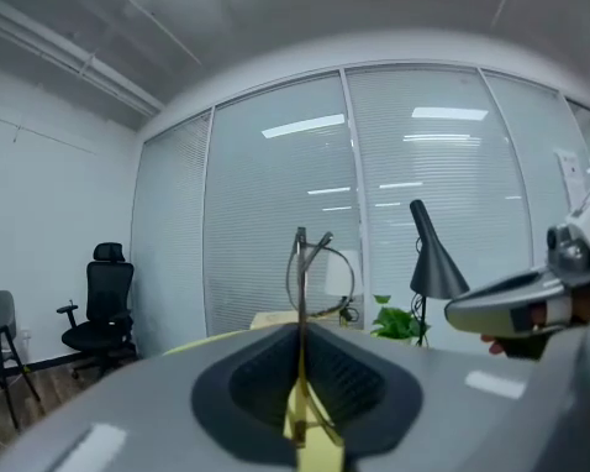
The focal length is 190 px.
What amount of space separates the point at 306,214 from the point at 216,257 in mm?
680

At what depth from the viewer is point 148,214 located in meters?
1.502

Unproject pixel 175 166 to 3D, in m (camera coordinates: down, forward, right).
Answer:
(-0.616, 1.424, -1.059)

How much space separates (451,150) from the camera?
32.42 inches

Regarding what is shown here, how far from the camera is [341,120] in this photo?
3.367ft

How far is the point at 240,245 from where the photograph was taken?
1163mm

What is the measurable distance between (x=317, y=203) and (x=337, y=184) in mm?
154

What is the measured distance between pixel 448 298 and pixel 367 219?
68.3 centimetres

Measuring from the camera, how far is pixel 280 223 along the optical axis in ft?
3.584

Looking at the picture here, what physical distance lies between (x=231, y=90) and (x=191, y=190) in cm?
92.8

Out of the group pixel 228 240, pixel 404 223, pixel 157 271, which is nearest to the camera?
pixel 404 223

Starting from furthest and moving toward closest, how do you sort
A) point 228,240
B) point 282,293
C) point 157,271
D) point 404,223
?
1. point 157,271
2. point 228,240
3. point 282,293
4. point 404,223

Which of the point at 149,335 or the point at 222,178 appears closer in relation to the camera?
the point at 222,178

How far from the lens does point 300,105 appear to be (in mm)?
1112

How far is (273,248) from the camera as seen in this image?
1.095 metres

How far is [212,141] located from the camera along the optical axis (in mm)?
1308

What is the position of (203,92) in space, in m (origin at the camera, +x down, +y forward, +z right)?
(-1.385, 1.406, -0.889)

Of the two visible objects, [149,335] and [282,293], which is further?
[149,335]

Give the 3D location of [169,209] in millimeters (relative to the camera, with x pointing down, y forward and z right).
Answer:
(-222, 1404, -1070)

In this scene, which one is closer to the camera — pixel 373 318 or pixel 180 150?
pixel 373 318

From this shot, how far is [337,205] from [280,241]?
0.385 m

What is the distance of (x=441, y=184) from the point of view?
0.839 m

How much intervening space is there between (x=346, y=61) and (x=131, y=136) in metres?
2.392
